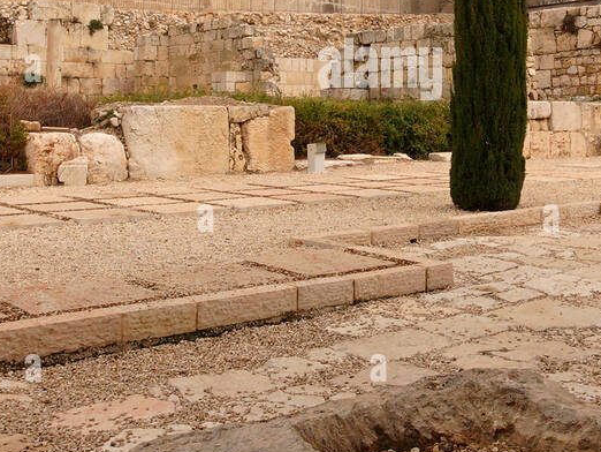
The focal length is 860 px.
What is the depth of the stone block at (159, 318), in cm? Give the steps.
Endpoints: (120, 325), (197, 314)
True size ≈ 33.3 cm
Size in pixels = √((197 - 120)² + (325 - 314)²) = 78 px
Depth = focal length × true size / size in pixels = 860 × 33.3 / 78 = 367.2 cm
